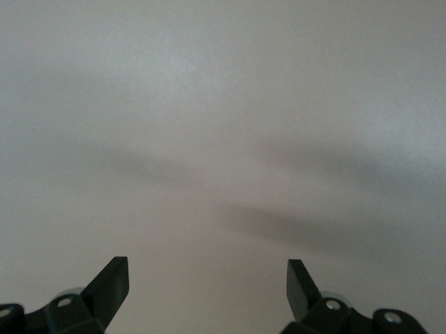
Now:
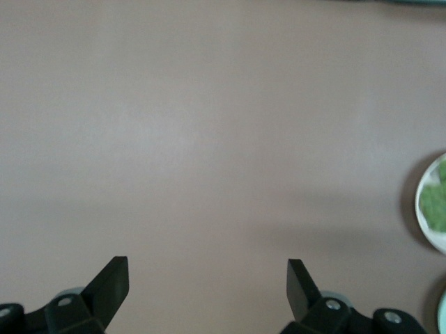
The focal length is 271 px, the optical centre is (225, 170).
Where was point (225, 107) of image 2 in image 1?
[257, 13]
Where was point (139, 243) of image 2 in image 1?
[94, 212]
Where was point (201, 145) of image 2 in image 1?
[205, 76]
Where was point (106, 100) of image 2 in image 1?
out of view
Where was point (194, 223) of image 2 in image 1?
[177, 199]
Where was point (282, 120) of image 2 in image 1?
[355, 52]
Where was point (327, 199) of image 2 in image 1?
[397, 201]
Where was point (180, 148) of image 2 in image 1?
[171, 76]
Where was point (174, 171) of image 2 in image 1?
[156, 113]
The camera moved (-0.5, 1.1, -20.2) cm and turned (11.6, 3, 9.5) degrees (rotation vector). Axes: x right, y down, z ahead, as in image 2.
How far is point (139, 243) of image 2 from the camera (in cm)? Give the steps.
In image 1: (94, 212)
Lens distortion: small
With the camera's turn undone = (94, 212) rotated by (-11.6, -3, -9.5) degrees = (81, 298)
Disparity in x = 81 - 139 = -58 px
Pixels from centre = 81 - 225 = -144 px
Depth = (focal length * move right - pixels from centre * move ahead) / disparity = (271 * (-0.5) - (-144) * (-20.2)) / (-58) = (-135.5 - 2908.8) / (-58) = -3044.3 / (-58) = 52.5 cm
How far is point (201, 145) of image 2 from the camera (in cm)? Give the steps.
In image 1: (205, 76)
Lens distortion: small
With the camera's turn undone = (205, 76) rotated by (-11.6, -3, -9.5) degrees = (182, 139)
Disparity in x = 182 - 201 = -19 px
Pixels from centre = 182 - 225 = -43 px
Depth = (focal length * move right - pixels from centre * move ahead) / disparity = (271 * (-0.5) - (-43) * (-20.2)) / (-19) = (-135.5 - 868.6) / (-19) = -1004.1 / (-19) = 52.8 cm
